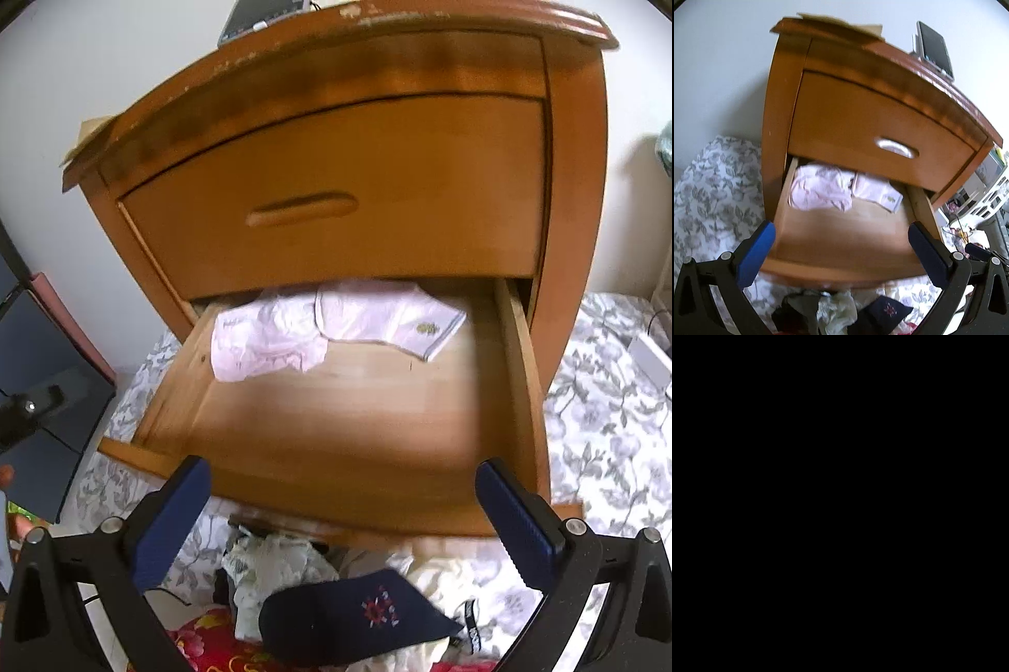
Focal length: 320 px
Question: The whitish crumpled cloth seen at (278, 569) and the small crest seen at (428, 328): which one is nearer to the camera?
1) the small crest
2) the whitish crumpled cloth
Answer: 2) the whitish crumpled cloth

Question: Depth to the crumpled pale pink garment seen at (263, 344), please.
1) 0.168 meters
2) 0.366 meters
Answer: 2) 0.366 meters

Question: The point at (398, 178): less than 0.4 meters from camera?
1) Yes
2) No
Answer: 1) Yes

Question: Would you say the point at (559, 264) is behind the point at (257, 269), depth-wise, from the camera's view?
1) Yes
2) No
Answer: 2) No

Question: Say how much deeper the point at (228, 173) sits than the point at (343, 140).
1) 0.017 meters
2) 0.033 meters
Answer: 2) 0.033 meters

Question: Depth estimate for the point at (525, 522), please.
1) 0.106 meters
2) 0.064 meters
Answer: 2) 0.064 meters

